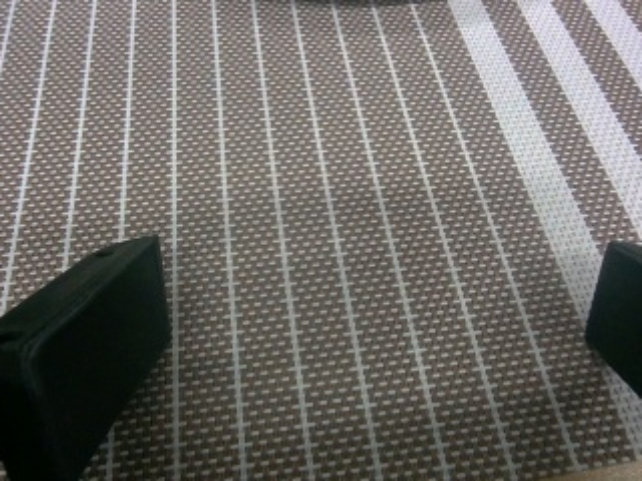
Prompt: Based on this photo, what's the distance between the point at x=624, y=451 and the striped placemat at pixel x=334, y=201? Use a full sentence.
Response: The distance separating the point at x=624, y=451 and the striped placemat at pixel x=334, y=201 is roughly 8.2cm.

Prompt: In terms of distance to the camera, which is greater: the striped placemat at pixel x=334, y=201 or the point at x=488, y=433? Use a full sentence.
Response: Of the striped placemat at pixel x=334, y=201 and the point at x=488, y=433, the camera is farther from the striped placemat at pixel x=334, y=201.

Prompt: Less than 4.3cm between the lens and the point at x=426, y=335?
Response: no

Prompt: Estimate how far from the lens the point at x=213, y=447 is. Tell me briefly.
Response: The point at x=213, y=447 is at a depth of 8.6cm.

